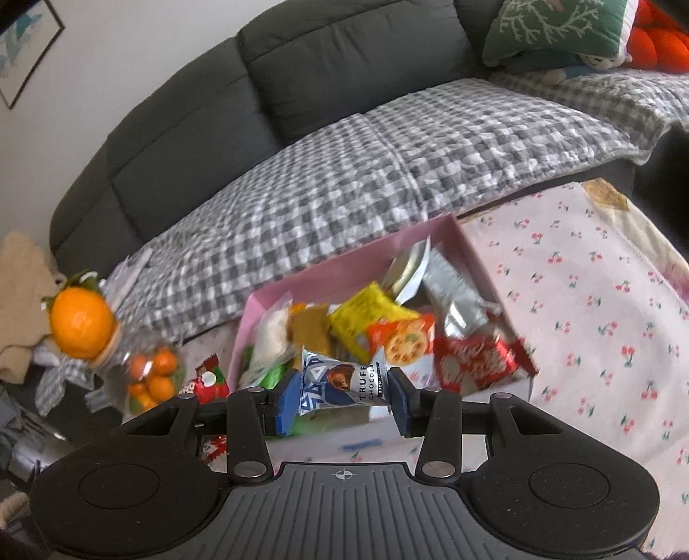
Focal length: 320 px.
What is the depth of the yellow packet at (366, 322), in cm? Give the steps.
Actual size ≈ 5.3 cm
Edge pixels: (342, 344), (391, 300)
Apparent size = √((391 - 342)² + (344 - 300)²) = 66 px
Depth = focal length × actual size / apparent size = 320 × 5.3 / 66 = 25.7 cm
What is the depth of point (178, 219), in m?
0.843
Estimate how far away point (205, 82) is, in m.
0.703
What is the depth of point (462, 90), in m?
0.546
